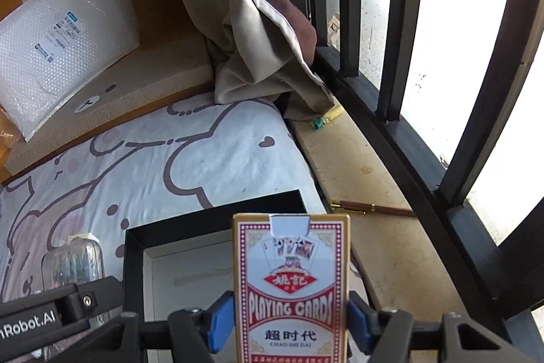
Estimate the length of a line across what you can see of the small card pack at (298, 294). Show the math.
Actual span ≈ 5.1 cm
Opposite edges: (235, 294), (347, 294)
Apparent span = 347 - 235 = 112 px
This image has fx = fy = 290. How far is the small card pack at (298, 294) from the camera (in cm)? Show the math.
Distance from the camera = focal length · actual span / apparent span = 290 · 5.1 / 112 = 13.2 cm
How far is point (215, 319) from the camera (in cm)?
10.4
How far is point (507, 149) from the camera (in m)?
0.217
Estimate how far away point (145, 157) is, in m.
0.444
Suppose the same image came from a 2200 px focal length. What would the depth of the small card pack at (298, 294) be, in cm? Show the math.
Distance from the camera = focal length · actual span / apparent span = 2200 · 5.1 / 112 = 100.2 cm
